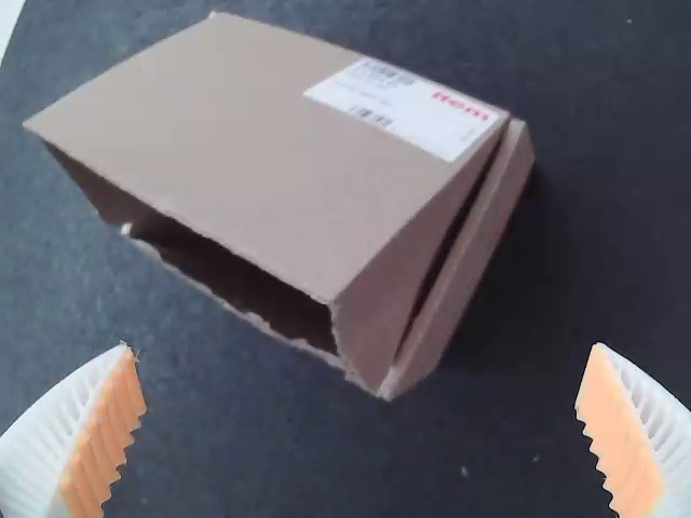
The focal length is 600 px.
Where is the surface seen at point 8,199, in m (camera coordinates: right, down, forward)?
(-0.337, -0.071, 0.483)

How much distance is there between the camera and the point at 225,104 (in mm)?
228

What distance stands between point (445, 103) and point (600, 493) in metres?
0.23

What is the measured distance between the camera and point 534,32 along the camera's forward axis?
1.013 ft

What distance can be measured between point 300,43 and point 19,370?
1.358ft

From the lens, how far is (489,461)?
1.056ft

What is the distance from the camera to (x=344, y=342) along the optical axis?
19.3 centimetres

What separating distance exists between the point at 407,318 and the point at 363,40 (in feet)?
0.65

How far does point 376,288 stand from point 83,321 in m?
0.33

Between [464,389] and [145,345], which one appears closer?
[464,389]

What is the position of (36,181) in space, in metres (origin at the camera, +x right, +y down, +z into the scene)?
(-0.290, -0.082, 0.465)

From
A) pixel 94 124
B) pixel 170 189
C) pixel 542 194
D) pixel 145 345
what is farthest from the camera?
pixel 145 345

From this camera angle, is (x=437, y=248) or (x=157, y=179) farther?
(x=437, y=248)

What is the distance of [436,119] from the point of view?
225 millimetres

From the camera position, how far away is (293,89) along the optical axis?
0.769 ft

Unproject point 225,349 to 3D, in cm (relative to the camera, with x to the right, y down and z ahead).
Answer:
(-8.5, 5.1, 38.5)

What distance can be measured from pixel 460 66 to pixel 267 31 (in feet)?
0.40

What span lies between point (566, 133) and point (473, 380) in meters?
0.15

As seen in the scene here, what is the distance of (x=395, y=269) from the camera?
0.20 m

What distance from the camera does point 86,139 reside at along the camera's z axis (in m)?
0.21

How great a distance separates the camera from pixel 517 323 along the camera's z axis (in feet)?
1.05

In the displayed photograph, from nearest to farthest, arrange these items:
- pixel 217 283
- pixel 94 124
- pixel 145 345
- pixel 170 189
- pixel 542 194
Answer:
1. pixel 170 189
2. pixel 94 124
3. pixel 217 283
4. pixel 542 194
5. pixel 145 345

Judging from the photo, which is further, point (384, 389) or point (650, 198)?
point (650, 198)
